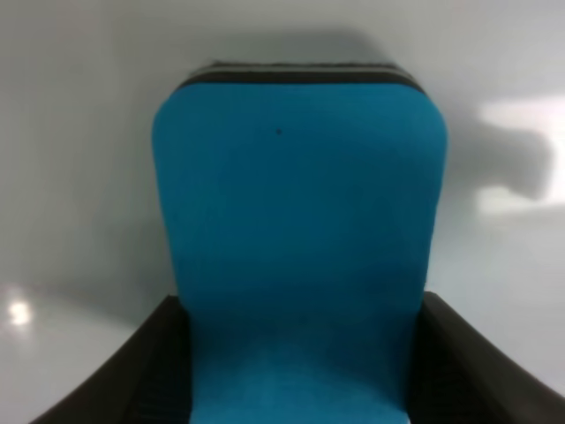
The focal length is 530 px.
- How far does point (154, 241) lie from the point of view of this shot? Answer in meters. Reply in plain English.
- In this image, the depth of point (154, 241) is roughly 0.155 meters.
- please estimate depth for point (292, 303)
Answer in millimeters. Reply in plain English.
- In this image, the depth of point (292, 303) is roughly 126 millimeters.
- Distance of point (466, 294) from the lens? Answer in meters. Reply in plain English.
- The distance from the camera to point (466, 294) is 0.149 meters.
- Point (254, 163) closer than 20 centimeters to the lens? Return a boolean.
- True
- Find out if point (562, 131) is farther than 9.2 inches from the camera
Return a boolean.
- False
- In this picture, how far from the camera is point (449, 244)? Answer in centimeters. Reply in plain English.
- The camera sees point (449, 244) at a depth of 14.4 centimeters.
